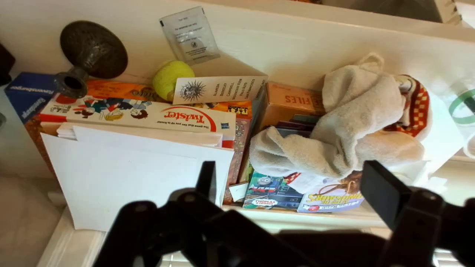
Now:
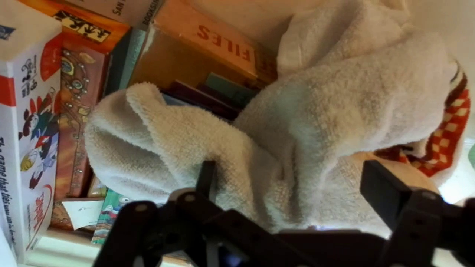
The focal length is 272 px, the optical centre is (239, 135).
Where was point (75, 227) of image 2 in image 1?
[234, 201]
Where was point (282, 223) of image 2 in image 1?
[343, 169]
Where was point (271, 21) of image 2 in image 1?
[315, 80]
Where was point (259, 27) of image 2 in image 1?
[310, 84]
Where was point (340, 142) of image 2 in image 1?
[355, 135]
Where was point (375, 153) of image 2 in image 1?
[383, 129]
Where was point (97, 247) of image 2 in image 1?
[246, 210]
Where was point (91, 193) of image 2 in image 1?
[241, 180]
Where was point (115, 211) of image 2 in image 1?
[255, 187]
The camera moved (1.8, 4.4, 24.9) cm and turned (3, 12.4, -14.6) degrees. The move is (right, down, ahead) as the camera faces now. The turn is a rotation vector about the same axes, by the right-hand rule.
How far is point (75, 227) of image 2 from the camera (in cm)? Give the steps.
Match in image 1: (234, 201)
Lens distortion: small
Corrected for the turn = (234, 201) rotated by (-3, -12.4, 14.6) degrees = (155, 207)
Shift in x = 155 - 75 = 80 px
Pixels from centre = 155 - 239 = -84 px
Depth = (focal length × move right - pixels from centre × move ahead) / shift = (272 × 1.8 - (-84) × 24.9) / 80 = (489.6 - (-2091.6)) / 80 = 2581.2 / 80 = 32.3 cm
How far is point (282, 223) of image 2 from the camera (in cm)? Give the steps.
Match in image 1: (343, 169)
Lens distortion: small
Corrected for the turn = (343, 169) rotated by (-3, -12.4, 14.6) degrees = (268, 198)
Shift in y = 198 - 223 = -25 px
Pixels from centre = 198 - 135 = 63 px
Depth = (focal length × move down - pixels from centre × move ahead) / shift = (272 × 4.4 - 63 × 24.9) / (-25) = (1196.8 - 1568.7) / (-25) = -371.9 / (-25) = 14.9 cm
